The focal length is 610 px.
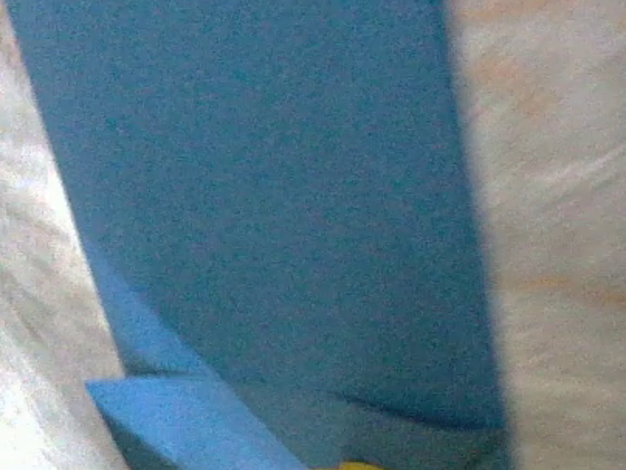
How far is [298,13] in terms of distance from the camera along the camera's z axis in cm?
7.6

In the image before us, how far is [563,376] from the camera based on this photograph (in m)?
0.062

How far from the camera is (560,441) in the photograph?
2.52 inches

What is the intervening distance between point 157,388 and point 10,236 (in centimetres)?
8.1

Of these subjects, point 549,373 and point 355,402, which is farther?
point 355,402

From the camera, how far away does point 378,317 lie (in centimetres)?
7.9

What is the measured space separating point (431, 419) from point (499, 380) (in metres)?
0.013

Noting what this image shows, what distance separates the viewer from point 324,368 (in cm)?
8.9

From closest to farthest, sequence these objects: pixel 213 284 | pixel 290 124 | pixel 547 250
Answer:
pixel 547 250 → pixel 290 124 → pixel 213 284

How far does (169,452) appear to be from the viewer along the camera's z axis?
0.128 meters

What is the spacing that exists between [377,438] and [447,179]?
40 millimetres

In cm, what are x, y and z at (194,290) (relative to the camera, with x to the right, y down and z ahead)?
(-2.1, 1.0, 11.0)

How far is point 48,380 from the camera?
7.41 inches

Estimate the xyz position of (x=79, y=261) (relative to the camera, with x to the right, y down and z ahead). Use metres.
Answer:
(-0.055, 0.006, 0.145)

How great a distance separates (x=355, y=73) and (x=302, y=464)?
0.064m

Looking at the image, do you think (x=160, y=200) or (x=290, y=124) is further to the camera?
(x=160, y=200)

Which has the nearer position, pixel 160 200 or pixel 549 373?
pixel 549 373

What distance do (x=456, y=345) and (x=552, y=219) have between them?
0.066ft

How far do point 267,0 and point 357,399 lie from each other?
55mm

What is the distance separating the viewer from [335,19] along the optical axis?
0.237 ft

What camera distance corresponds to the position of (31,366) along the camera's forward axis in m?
0.198

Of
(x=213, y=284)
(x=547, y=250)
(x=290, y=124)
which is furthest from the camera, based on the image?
(x=213, y=284)

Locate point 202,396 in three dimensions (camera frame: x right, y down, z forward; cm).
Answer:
(-2.1, 3.1, 11.6)
